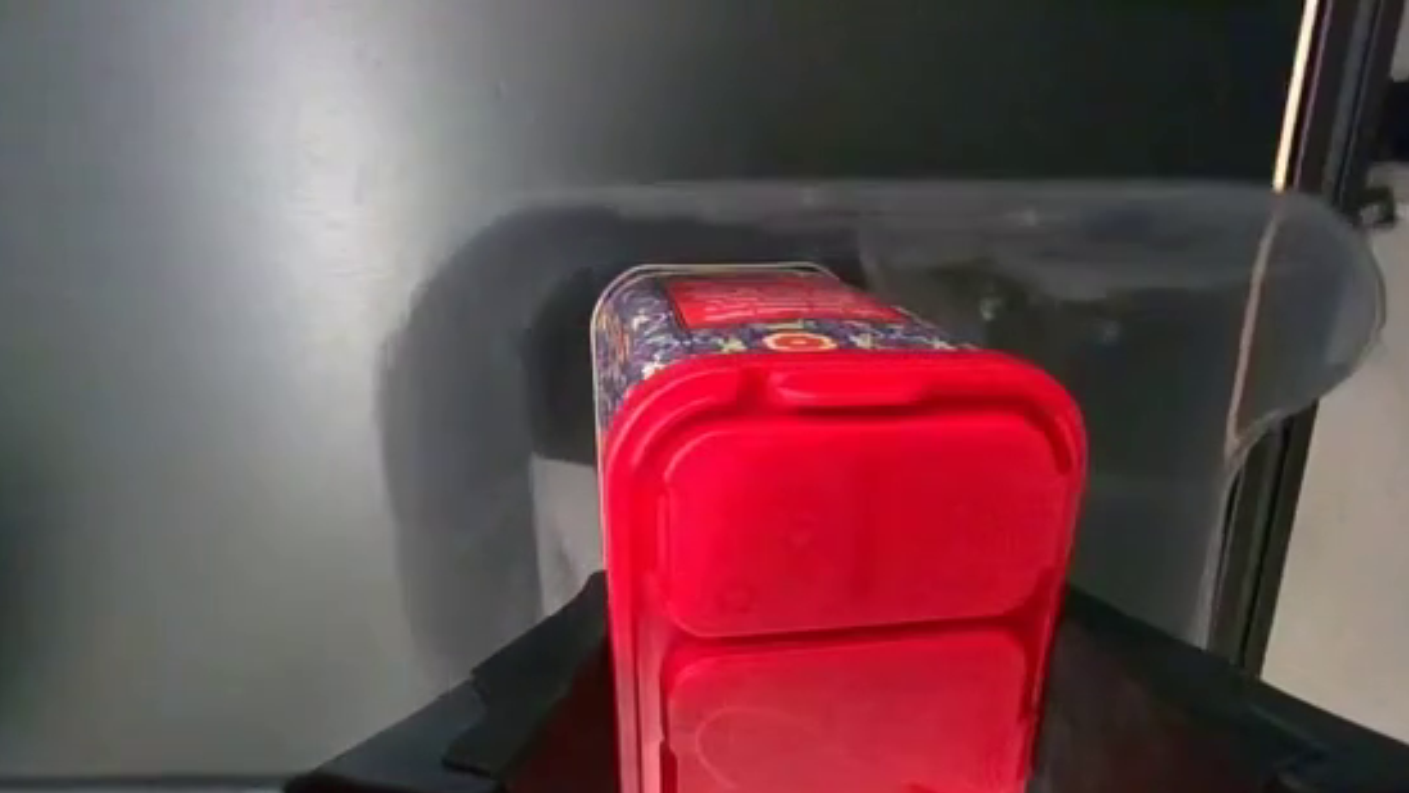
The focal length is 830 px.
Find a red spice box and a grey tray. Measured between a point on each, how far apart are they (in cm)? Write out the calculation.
Red spice box: pixel (812, 604), depth: about 8.4 cm
Grey tray: pixel (1317, 283), depth: about 21.0 cm
Offset across the image: about 15.2 cm
Depth offset = 21.0 - 8.4 = 12.6 cm
Distance = sqrt(offset across the image^2 + depth offset^2) = sqrt(15.2^2 + 12.6^2) = 19.7 cm
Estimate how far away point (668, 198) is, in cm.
18.0
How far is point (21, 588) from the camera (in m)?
0.180
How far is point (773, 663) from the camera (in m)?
0.085
